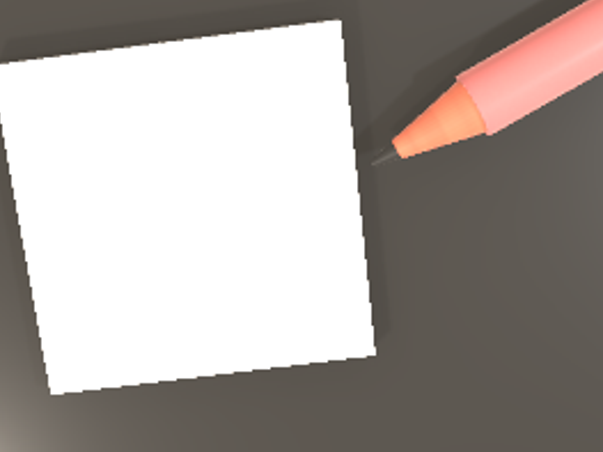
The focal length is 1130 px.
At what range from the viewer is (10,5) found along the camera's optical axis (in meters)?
0.30

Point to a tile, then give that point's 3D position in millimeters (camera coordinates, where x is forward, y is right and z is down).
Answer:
(189,205), at (308, -31, -6)

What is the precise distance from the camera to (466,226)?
320 mm

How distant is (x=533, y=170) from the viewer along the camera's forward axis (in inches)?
12.50

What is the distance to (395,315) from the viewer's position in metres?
0.32

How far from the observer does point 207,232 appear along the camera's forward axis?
0.31m

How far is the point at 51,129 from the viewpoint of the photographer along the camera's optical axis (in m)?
0.30

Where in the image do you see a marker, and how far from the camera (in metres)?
(581, 44), 0.293 metres

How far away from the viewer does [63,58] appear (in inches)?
11.75
